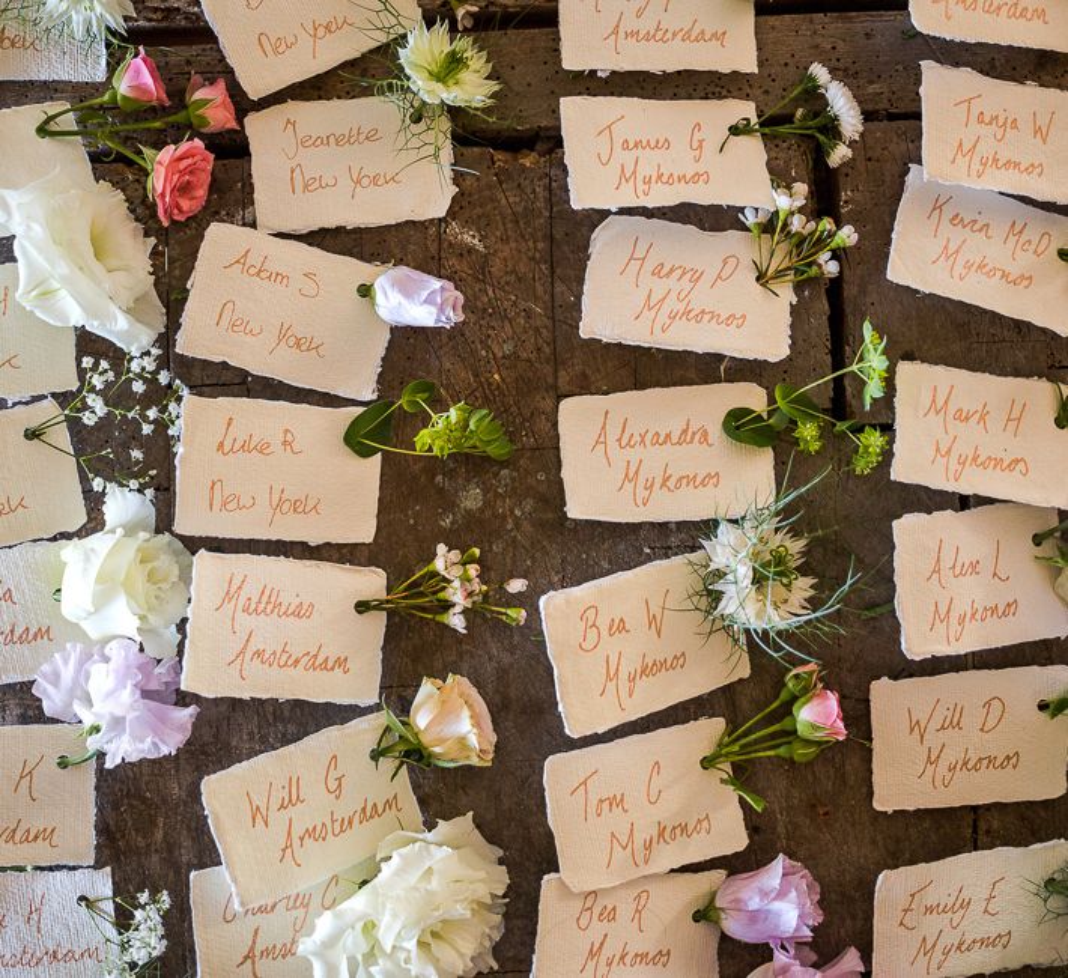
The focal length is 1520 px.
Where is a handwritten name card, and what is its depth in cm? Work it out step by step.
Pixel: (659, 154)
Edge pixels: (564, 145), (766, 163)
Apparent span = √((766 − 564)² + (163 − 145)²) = 203 px
Physical span ≈ 8.5 cm
Depth = focal length × physical span / apparent span = 1520 × 8.5 / 203 = 63.6 cm
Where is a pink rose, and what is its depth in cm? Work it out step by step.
Pixel: (181, 181)
Edge pixels: (166, 226), (193, 140)
Apparent span = √((193 − 166)² + (226 − 140)²) = 90 px
Physical span ≈ 3.6 cm
Depth = focal length × physical span / apparent span = 1520 × 3.6 / 90 = 60.8 cm
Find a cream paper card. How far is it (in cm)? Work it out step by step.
Pixel: (306, 811)
Edge pixels: (220, 853), (406, 771)
Apparent span = √((406 − 220)² + (853 − 771)²) = 203 px
Physical span ≈ 8.3 cm
Depth = focal length × physical span / apparent span = 1520 × 8.3 / 203 = 62.1 cm
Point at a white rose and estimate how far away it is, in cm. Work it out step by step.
Pixel: (128, 578)
Edge pixels: (110, 486), (146, 652)
Apparent span = √((146 − 110)² + (652 − 486)²) = 170 px
Physical span ≈ 6.7 cm
Depth = focal length × physical span / apparent span = 1520 × 6.7 / 170 = 59.9 cm
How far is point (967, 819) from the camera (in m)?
0.639
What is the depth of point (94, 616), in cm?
59.9
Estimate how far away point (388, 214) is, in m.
0.632
